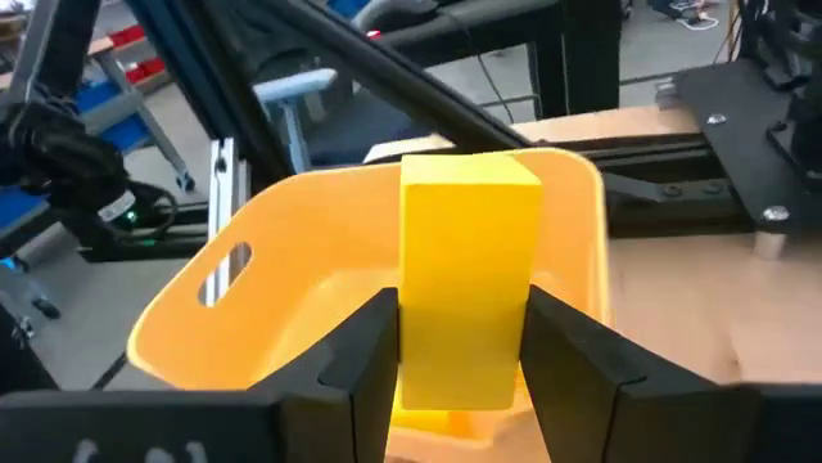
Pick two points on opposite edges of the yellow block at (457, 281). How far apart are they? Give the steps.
Real size ≈ 2.9 cm
Endpoints: (399, 281), (528, 283)
Apparent size = √((528 − 399)² + (283 − 281)²) = 129 px
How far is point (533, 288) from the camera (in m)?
0.099
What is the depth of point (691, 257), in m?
0.230
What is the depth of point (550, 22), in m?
0.567
